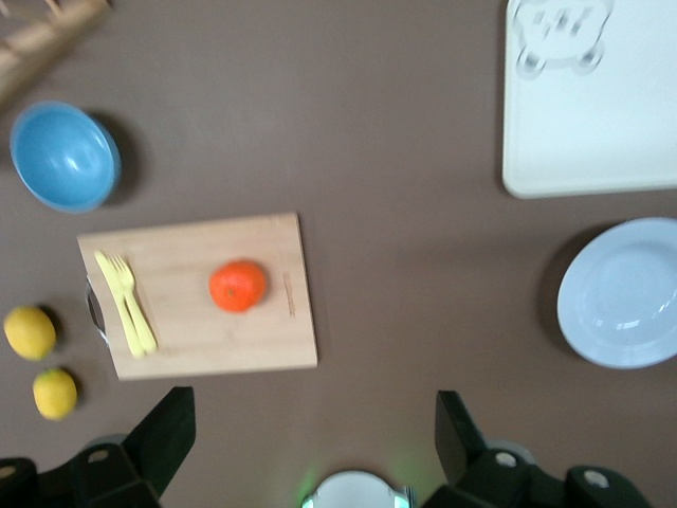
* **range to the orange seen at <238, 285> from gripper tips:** 40.8 centimeters
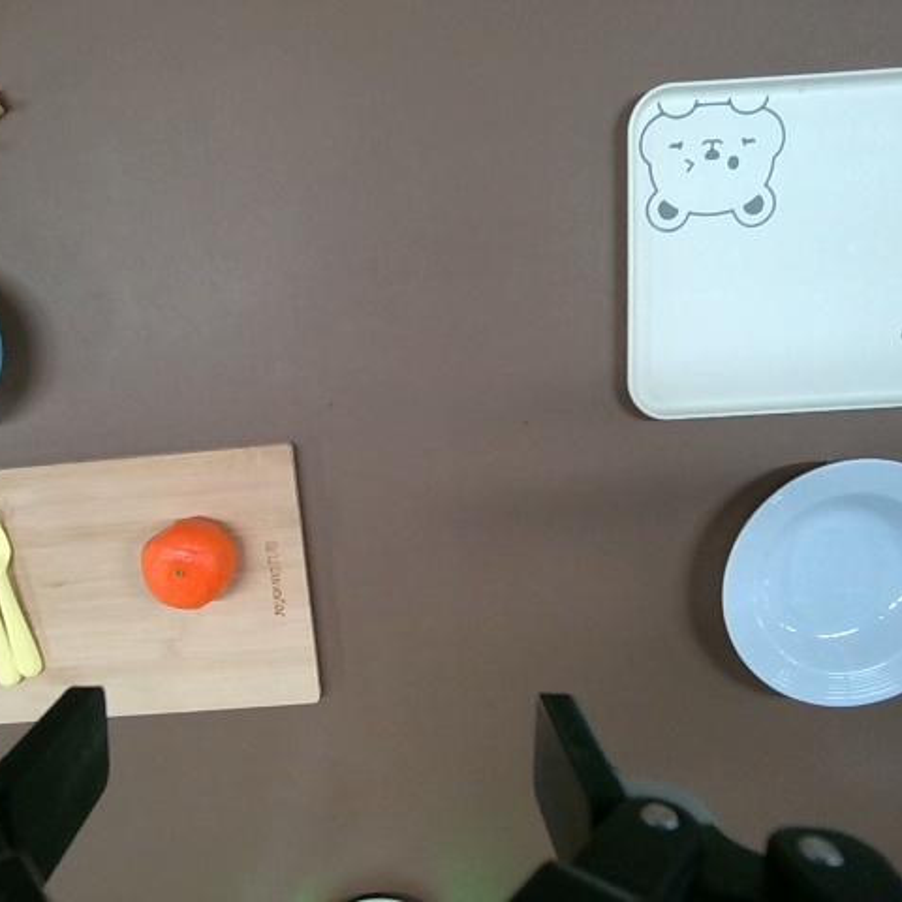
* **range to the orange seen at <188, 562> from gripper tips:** 43.9 centimeters
